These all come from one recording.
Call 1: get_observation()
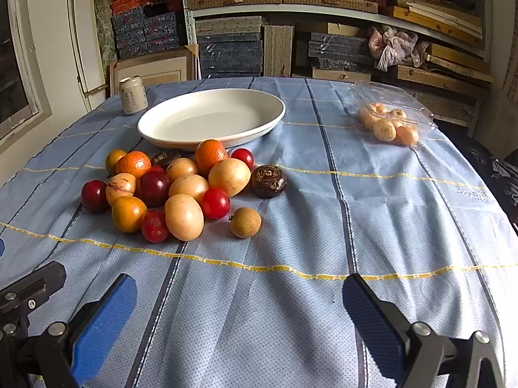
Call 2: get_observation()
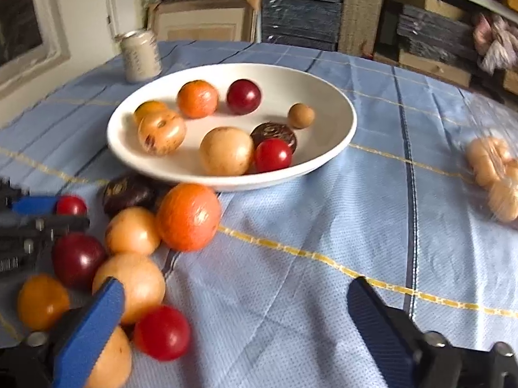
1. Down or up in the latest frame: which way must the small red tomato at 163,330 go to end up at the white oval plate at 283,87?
up
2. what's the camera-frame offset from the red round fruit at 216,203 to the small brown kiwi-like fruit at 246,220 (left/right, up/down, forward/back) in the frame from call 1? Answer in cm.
right: 2.9 cm / down: 1.5 cm / back: 1.9 cm
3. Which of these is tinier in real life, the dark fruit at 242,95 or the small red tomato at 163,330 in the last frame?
the small red tomato
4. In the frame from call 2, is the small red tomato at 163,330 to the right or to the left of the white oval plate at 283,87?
left
